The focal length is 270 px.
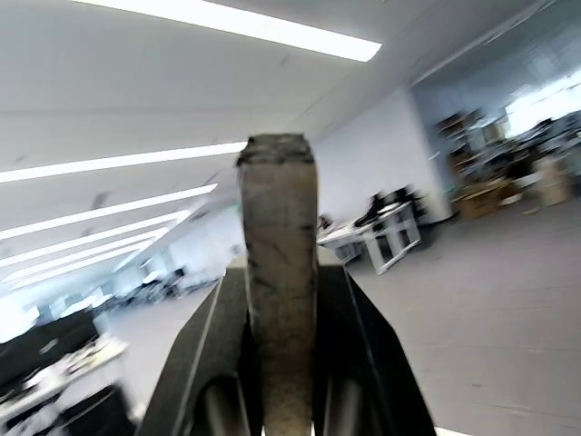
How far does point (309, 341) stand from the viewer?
62mm

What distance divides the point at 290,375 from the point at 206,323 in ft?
0.075

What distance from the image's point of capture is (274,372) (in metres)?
0.063

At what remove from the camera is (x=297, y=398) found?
6.6 cm

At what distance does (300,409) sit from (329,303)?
2.7 centimetres

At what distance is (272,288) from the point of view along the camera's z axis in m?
0.061

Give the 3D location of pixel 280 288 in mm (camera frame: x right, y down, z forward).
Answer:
(-2, 12, 61)

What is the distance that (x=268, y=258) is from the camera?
0.198ft

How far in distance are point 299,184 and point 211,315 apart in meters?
0.036

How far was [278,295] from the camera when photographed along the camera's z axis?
0.201 feet

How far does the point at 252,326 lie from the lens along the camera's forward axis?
62 mm

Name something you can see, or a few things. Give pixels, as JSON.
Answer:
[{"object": "pale ceiling", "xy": [136, 92]}, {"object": "white wall", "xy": [390, 163]}]

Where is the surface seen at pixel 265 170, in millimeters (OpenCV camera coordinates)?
(-5, -13, 56)

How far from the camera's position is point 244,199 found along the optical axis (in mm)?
58

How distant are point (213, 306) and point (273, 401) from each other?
27mm
